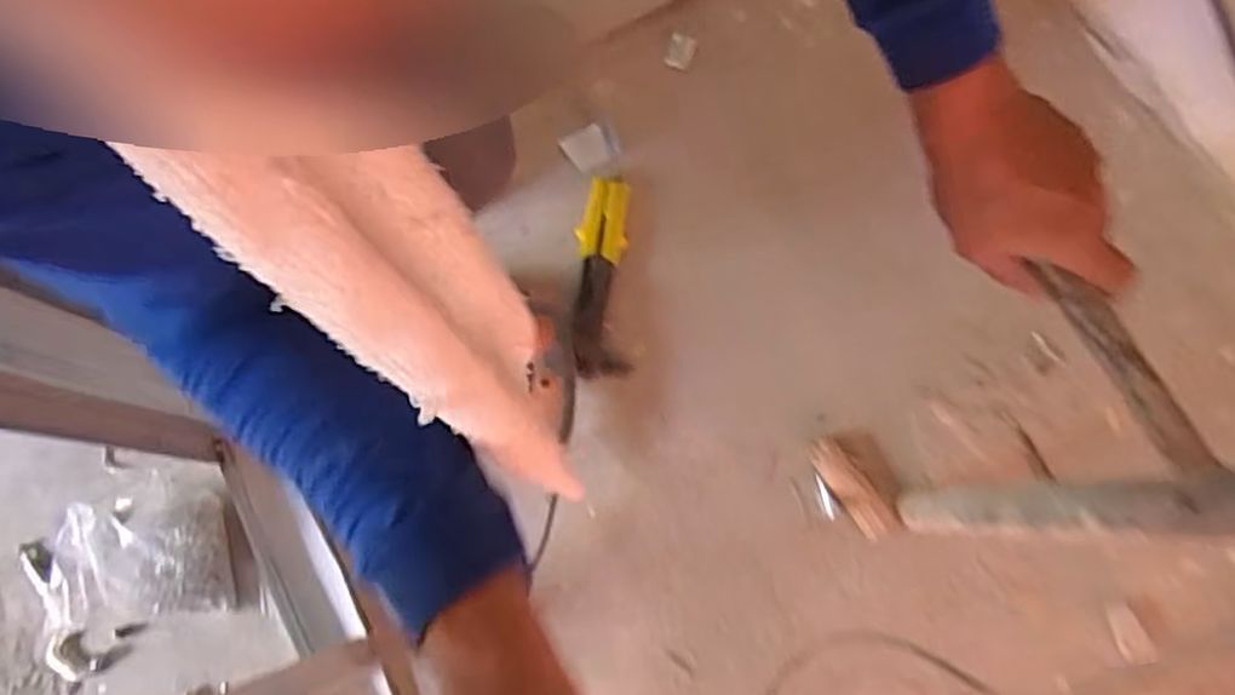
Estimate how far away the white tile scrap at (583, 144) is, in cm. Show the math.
Edge pixels: (565, 156), (609, 134)
Actual size across the view ≈ 6.4 cm
Size in pixels = √((609 - 565)² + (156 - 134)²) = 49 px
Focal length ≈ 790 px
Distance from the camera = focal length · actual size / size in pixels = 790 · 6.4 / 49 = 103.2 cm
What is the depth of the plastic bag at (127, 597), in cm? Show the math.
Edge pixels: (22, 570), (226, 525)
Actual size across the view ≈ 22.9 cm
Size in pixels = √((226 - 22)² + (570 - 525)²) = 209 px
Distance from the camera = focal length · actual size / size in pixels = 790 · 22.9 / 209 = 86.6 cm
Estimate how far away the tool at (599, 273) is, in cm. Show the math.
Edge pixels: (600, 176), (599, 375)
Actual size across the view ≈ 24.4 cm
Size in pixels = √((600 - 599)² + (375 - 176)²) = 199 px
Distance from the camera = focal length · actual size / size in pixels = 790 · 24.4 / 199 = 96.9 cm
